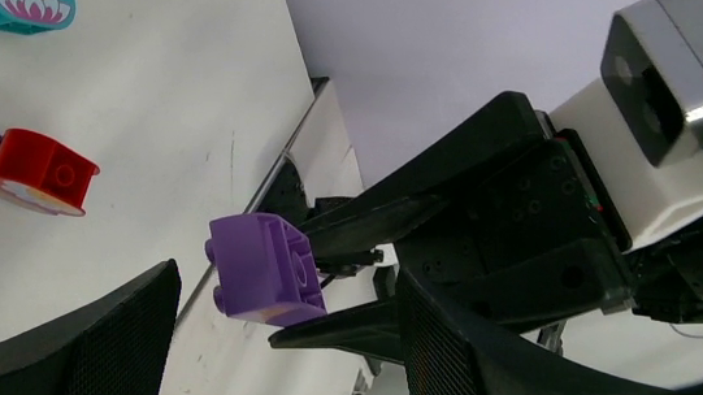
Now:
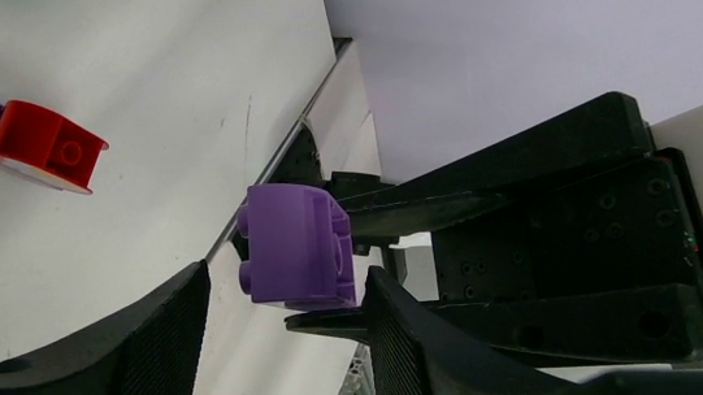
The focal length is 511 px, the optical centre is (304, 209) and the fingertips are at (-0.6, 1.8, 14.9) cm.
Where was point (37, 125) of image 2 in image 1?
[32, 149]
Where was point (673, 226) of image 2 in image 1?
[576, 192]
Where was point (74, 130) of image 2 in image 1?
[67, 154]
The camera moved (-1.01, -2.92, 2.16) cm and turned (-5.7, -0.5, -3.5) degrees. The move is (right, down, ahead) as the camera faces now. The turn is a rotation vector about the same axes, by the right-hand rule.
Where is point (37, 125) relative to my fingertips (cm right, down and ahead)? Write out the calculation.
In image 1: (32, 149)
Lens distortion: small
Without the rotation = (32, 149) rotated by (5.7, 0.5, 3.5) degrees = (39, 80)
Shift in y = 80 - 125 = -45 px
Pixels from centre = 80 - 209 = -129 px
Depth = (focal length * move down - pixels from centre * move ahead) / shift = (511 * (-2.92) - (-129) * 2.16) / (-45) = (-1492.12 - (-278.64)) / (-45) = -1213.48 / (-45) = 27.0 cm
Right of the camera: about -14.4 cm
Down from the camera: about -4.5 cm
Offset = (right, down, depth) - fingertips = (-14.4, -4.5, 27.0) - (-0.6, 1.8, 14.9) = (-13.8, -6.3, 12.1) cm
Would closing now pinch that exact spot? no
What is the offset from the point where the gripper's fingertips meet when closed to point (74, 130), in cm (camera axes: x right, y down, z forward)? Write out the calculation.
In image 1: (67, 154)
Lens distortion: small
Without the rotation = (67, 154) rotated by (5.7, 0.5, 3.5) degrees = (74, 88)
Shift in y = 88 - 130 = -42 px
Pixels from centre = 88 - 209 = -121 px
Depth = (focal length * move down - pixels from centre * move ahead) / shift = (511 * (-2.92) - (-121) * 2.16) / (-42) = (-1492.12 - (-261.36)) / (-42) = -1230.76 / (-42) = 29.3 cm
Right of the camera = (x - centre x) * depth / focal length = (74 - 304) * 29.3 / 511 = -13.2 cm
Down from the camera = (y - centre y) * depth / focal length = (130 - 209) * 29.3 / 511 = -4.5 cm
Offset = (right, down, depth) - fingertips = (-13.2, -4.5, 29.3) - (-0.6, 1.8, 14.9) = (-12.6, -6.3, 14.4) cm
Would closing now pinch that exact spot? no
